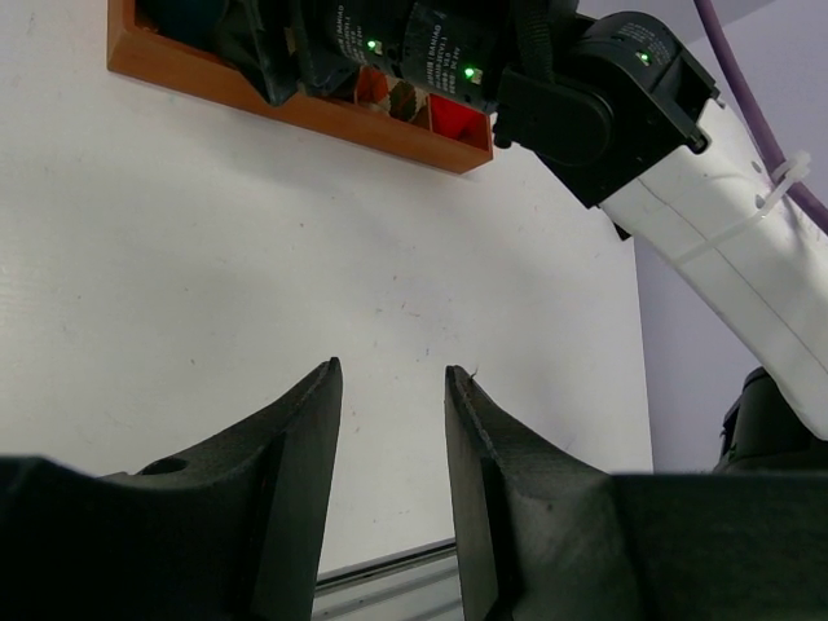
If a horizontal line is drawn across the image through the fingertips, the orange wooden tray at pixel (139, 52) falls above it.
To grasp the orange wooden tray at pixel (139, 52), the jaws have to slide left.
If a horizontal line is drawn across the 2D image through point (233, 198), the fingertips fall below it.
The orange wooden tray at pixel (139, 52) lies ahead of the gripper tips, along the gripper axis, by 0.254 m.
